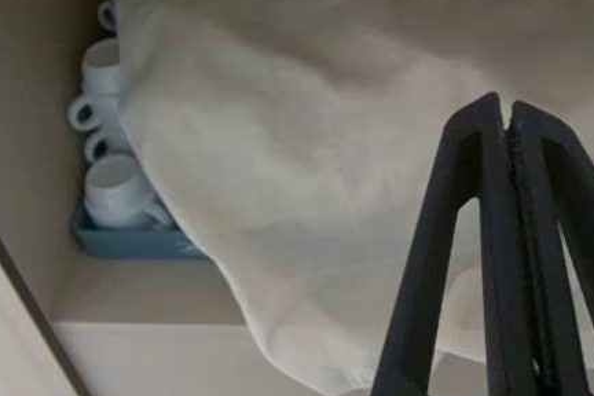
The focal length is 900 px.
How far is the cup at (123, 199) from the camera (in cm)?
92.5
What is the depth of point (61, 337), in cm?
91.3
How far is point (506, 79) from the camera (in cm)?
80.0
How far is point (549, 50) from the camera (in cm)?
82.2
